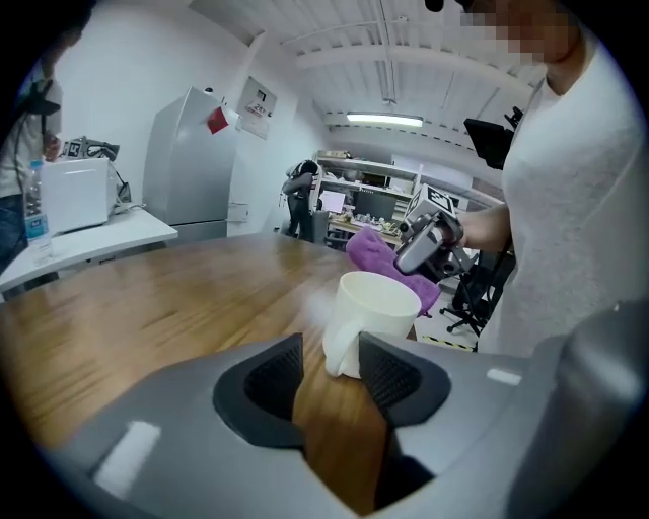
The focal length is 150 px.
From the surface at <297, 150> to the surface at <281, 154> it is 0.6 metres.
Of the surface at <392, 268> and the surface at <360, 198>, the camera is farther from the surface at <360, 198>.
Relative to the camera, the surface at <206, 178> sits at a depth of 0.8 metres.
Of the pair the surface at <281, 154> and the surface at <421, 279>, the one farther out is the surface at <281, 154>.
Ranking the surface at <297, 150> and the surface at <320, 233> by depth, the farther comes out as the surface at <297, 150>.
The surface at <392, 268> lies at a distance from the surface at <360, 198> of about 2.5 metres.
